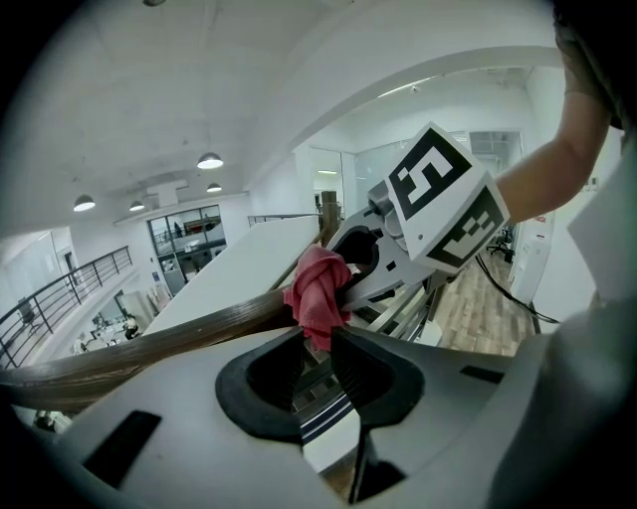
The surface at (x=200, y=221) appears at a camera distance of 5.95 m.
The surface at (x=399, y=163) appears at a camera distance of 0.10 m.
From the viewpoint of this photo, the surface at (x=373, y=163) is 3.17 m away.
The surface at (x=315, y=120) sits 1.55 m from the camera.
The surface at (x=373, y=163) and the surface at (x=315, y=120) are 2.15 m apart.
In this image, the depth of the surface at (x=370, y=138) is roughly 2.93 m.
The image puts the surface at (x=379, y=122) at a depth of 2.59 m.
